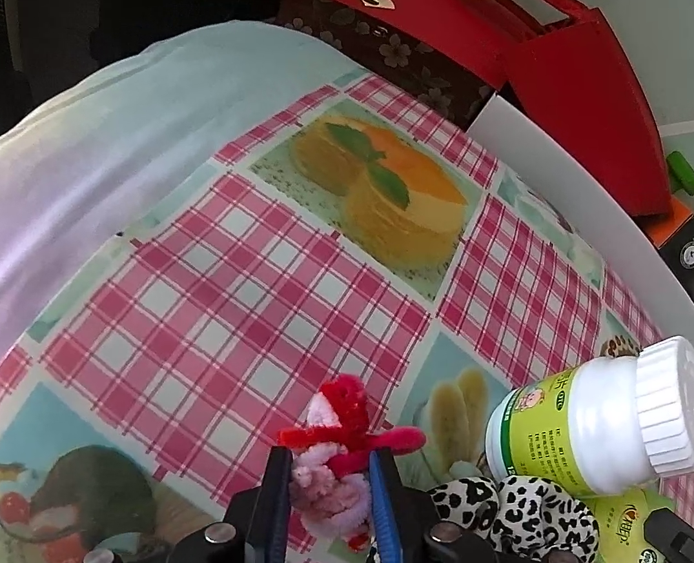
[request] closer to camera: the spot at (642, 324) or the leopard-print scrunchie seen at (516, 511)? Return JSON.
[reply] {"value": "leopard-print scrunchie seen at (516, 511)"}
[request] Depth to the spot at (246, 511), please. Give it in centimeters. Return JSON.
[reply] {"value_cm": 7.9}
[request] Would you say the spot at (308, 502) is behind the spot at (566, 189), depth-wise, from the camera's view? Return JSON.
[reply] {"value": false}
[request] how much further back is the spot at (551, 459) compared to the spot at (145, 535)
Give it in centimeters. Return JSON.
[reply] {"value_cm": 3.1}
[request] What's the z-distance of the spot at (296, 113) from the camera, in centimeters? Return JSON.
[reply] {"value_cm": 22.9}
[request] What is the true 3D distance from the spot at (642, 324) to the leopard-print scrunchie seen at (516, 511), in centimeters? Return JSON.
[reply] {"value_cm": 26.6}
